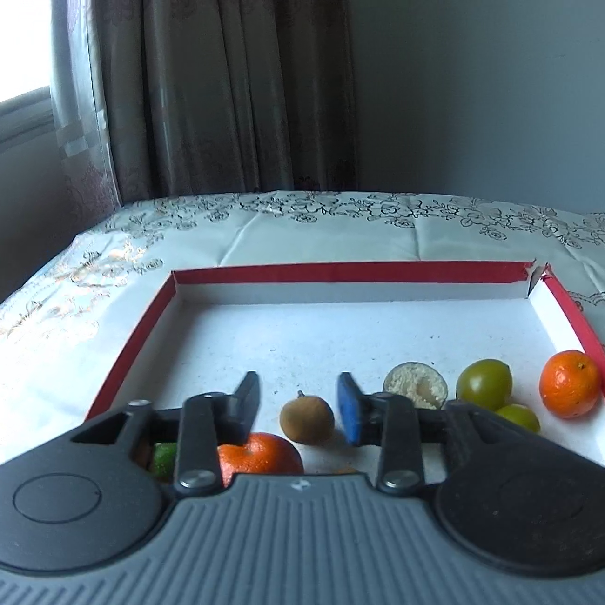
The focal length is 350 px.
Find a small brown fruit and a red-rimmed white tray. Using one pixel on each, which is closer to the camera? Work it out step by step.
Small brown fruit: pixel (306, 416), depth ~ 16.8 cm
Red-rimmed white tray: pixel (356, 271), depth ~ 26.9 cm
Comparison: 16.8 < 26.9
Answer: small brown fruit
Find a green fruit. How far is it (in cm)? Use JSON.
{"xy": [164, 458], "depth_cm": 14.4}
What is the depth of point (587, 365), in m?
0.155
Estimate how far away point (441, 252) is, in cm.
34.0
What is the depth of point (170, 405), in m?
0.207
